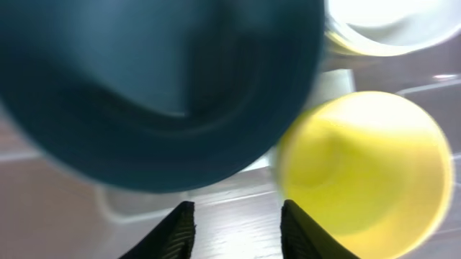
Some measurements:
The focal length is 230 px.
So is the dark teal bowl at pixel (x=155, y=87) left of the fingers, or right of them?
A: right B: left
B
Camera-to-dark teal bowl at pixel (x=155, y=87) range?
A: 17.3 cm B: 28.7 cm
A
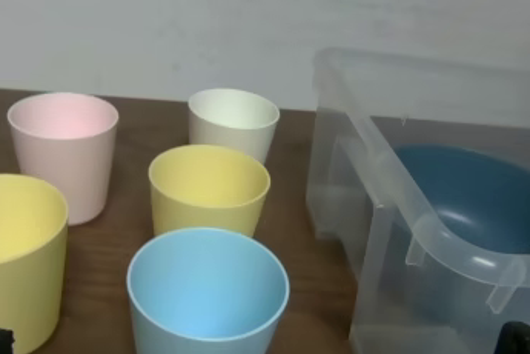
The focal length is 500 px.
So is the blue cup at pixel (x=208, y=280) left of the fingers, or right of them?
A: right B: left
B
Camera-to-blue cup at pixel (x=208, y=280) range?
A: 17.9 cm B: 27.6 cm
B
